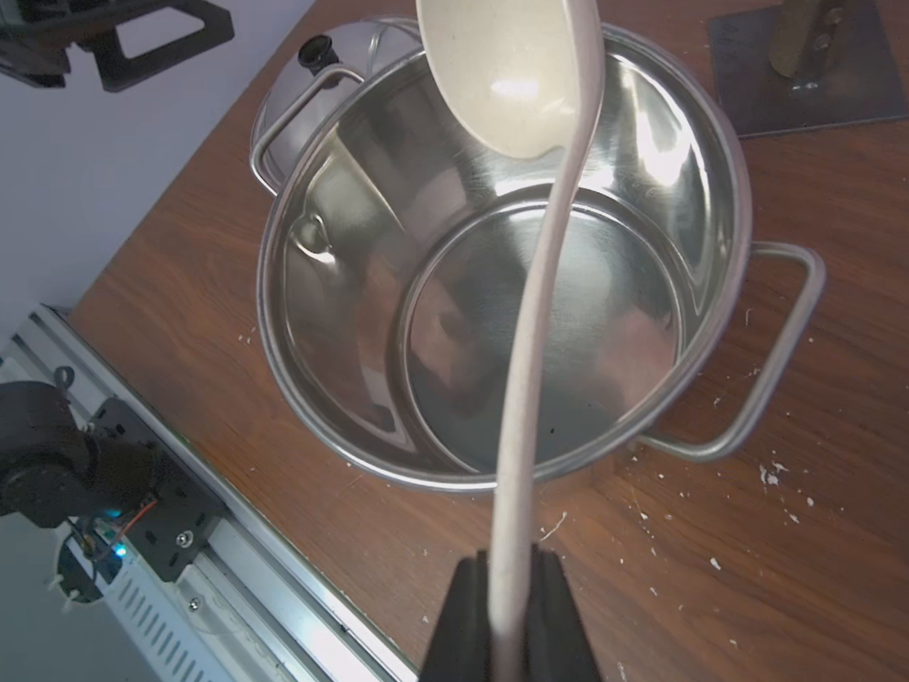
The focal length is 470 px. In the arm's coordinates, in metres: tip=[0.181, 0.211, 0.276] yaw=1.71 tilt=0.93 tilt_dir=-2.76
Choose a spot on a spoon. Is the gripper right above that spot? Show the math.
Spoon: at (505, 1)
Where the gripper would land: (606, 560)
Gap right in the picture ≈ 0.003 m
Gap up in the picture ≈ 0.169 m
Picture right, in the arm's axes = (cos(yaw), sin(yaw)) = (cos(1.71), sin(1.71)) = (-0.139, 0.990)
Picture up, in the arm's axes = (-sin(yaw), cos(yaw)) = (-0.990, -0.139)
Move = gap right × picture right + gap up × picture up = 0.003 × (-0.139, 0.990) + 0.169 × (-0.990, -0.139) = (-0.168, -0.021) m
New position = tip + move = (0.181, 0.211) + (-0.168, -0.021) = (0.013, 0.190) m
Distance to move = √((-0.168)² + (-0.021)²) = 0.169 m
Lined up (within 0.02 m)? 0.169 ≥ 0.02, so no
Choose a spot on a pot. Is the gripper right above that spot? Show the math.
Pot: at (404, 220)
Where the gripper would land: (606, 560)
Gap right in the picture ≈ -0.132 m
Gap up in the picture ≈ 0.234 m
Picture right, in the arm's axes = (cos(yaw), sin(yaw)) = (cos(1.71), sin(1.71)) = (-0.139, 0.990)
Picture up, in the arm's axes = (-sin(yaw), cos(yaw)) = (-0.990, -0.139)
Move = gap right × picture right + gap up × picture up = -0.132 × (-0.139, 0.990) + 0.234 × (-0.990, -0.139) = (-0.213, -0.163) m
New position = tip + move = (0.181, 0.211) + (-0.213, -0.163) = (-0.032, 0.048) m
Distance to move = √((-0.213)² + (-0.163)²) = 0.268 m
Lined up (within 0.02 m)? 0.268 ≥ 0.02, so no
